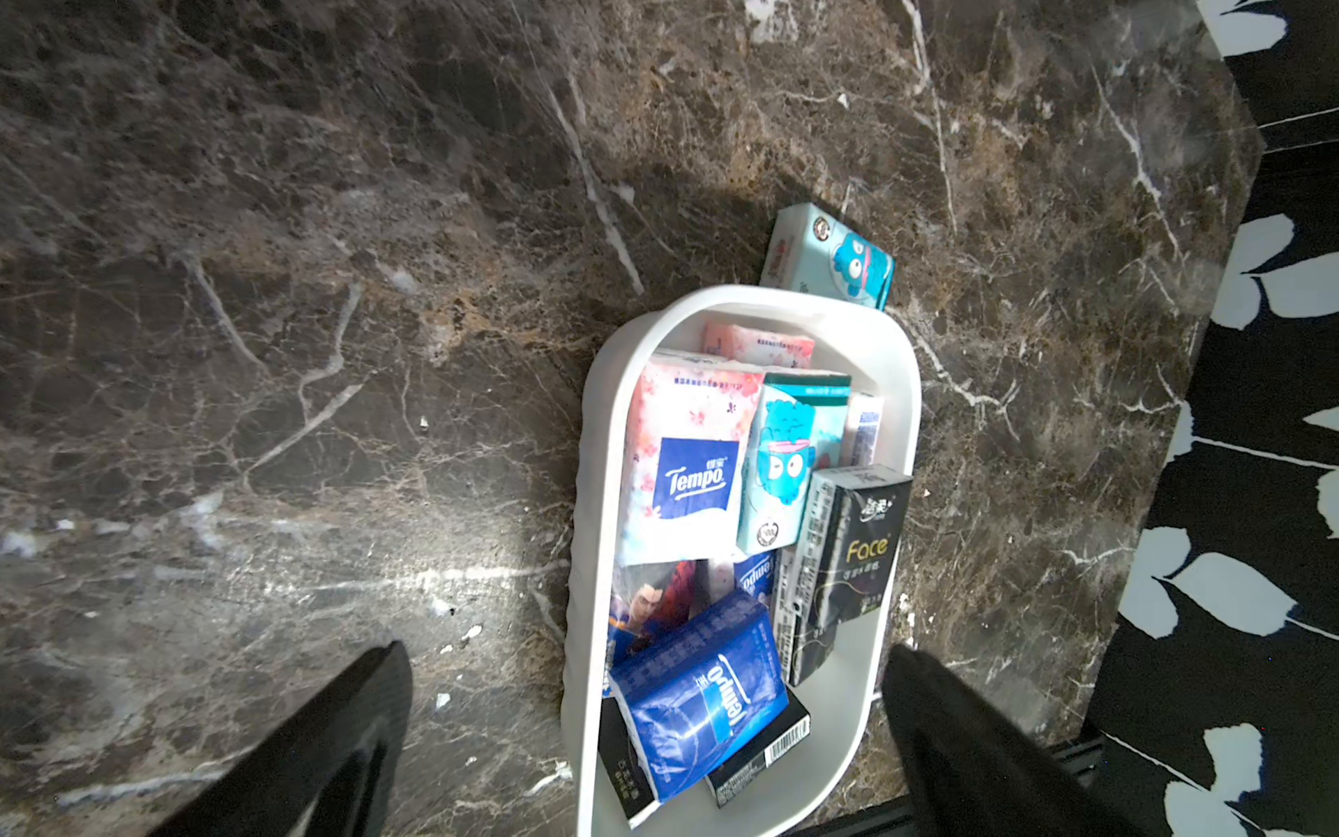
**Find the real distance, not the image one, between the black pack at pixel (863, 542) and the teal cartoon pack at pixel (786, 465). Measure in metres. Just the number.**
0.048

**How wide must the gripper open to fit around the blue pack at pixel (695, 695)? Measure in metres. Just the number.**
0.070

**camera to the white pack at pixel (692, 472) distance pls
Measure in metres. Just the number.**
0.173

